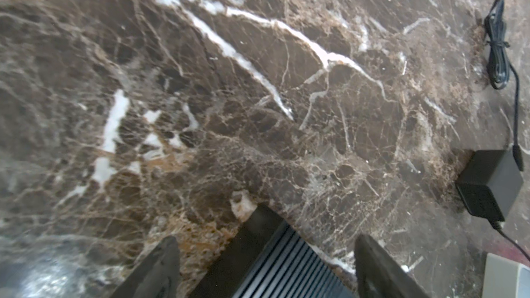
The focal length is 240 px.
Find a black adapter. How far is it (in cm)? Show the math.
Position in the image: (489, 185)
Edges: (472, 215), (506, 149)
Span in pixels = sqrt((506 - 472)^2 + (215 - 149)^2) = 74 px
Real span ≈ 6.2 cm
Distance from the camera = focal length * real span / span in pixels = 240 * 6.2 / 74 = 20.1 cm
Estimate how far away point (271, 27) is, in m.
0.143
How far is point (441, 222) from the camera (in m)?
0.199
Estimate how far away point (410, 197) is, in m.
0.184
